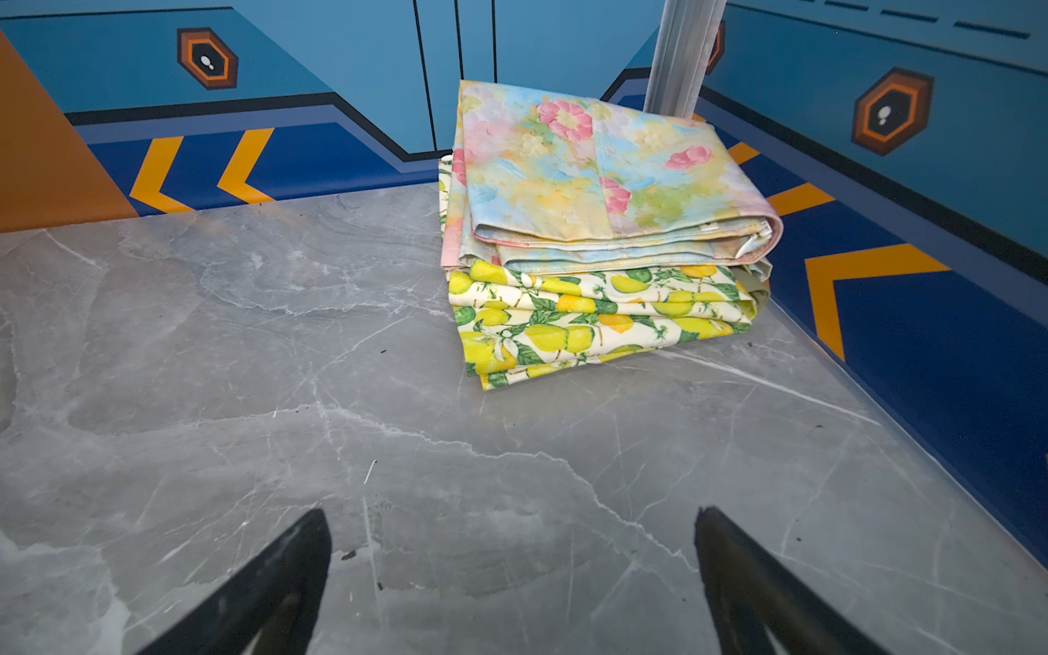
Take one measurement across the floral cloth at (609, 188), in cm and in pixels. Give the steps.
True size ≈ 21.4 cm
Opposite edges: (453, 174), (767, 203)
Apparent size = √((767 − 453)² + (203 − 174)²) = 315 px
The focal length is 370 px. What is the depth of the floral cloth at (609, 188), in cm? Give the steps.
Depth = focal length × true size ÷ apparent size = 370 × 21.4 ÷ 315 = 25.1 cm
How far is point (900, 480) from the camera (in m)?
0.18
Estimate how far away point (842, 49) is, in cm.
25.9
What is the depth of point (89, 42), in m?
0.30
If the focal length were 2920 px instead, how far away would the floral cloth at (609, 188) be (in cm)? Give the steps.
Depth = focal length × true size ÷ apparent size = 2920 × 21.4 ÷ 315 = 198.4 cm
